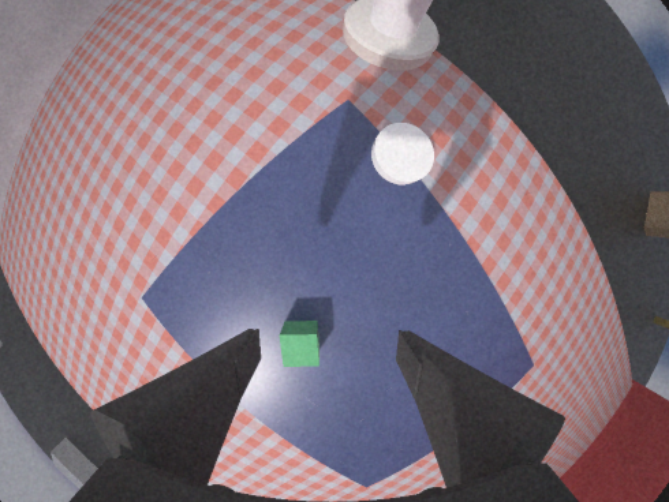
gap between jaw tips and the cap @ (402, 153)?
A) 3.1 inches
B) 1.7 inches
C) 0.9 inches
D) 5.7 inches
D
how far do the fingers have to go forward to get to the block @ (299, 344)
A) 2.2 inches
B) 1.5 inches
A
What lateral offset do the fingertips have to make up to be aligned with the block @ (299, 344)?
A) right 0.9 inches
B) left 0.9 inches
B
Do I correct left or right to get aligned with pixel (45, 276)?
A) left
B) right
A
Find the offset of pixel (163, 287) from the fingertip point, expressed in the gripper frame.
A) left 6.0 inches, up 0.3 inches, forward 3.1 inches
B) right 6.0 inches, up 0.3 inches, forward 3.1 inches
A
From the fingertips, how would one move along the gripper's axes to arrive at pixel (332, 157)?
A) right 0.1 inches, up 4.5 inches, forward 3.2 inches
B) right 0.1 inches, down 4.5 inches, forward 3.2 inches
A
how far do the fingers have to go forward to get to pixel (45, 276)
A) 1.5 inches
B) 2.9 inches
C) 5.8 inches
B
